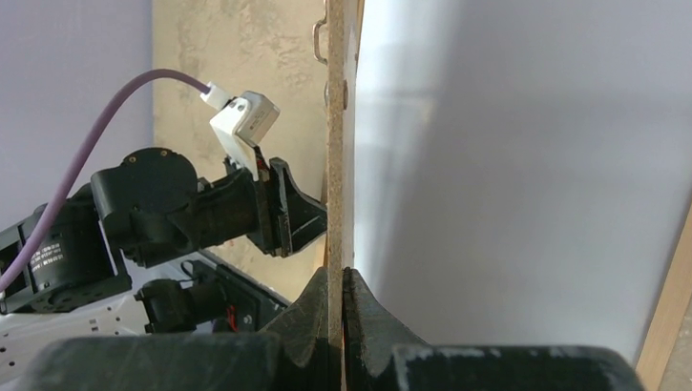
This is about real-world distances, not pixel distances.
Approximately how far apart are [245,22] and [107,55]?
34.0 cm

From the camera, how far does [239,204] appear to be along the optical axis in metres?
0.38

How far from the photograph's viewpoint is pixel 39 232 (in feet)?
1.00

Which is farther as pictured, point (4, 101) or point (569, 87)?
point (4, 101)

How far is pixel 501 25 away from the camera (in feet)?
1.10

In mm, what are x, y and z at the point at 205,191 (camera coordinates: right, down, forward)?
(-121, -4, 358)

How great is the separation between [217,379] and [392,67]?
1.352 feet

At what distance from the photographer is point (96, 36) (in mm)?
729

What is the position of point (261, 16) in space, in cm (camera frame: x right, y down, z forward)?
(-11.3, -23.6, 55.0)

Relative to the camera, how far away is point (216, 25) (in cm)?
62.5

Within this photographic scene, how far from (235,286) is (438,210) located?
39.2 cm

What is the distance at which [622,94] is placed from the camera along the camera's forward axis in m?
0.28

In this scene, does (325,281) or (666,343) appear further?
(666,343)

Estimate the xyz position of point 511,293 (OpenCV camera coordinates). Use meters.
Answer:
(0.142, 0.084, 0.354)

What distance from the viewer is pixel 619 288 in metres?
0.30

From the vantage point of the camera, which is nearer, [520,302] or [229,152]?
[520,302]

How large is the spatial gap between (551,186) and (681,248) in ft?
0.30

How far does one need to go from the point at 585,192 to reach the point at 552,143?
0.04 meters

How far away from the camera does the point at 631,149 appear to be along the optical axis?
0.28m

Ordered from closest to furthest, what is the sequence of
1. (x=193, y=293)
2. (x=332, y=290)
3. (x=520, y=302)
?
(x=332, y=290) → (x=520, y=302) → (x=193, y=293)

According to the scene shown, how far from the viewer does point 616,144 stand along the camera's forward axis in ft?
0.95

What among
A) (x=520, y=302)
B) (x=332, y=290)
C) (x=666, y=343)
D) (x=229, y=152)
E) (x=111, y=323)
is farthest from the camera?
(x=111, y=323)

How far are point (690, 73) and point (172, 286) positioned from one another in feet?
2.06
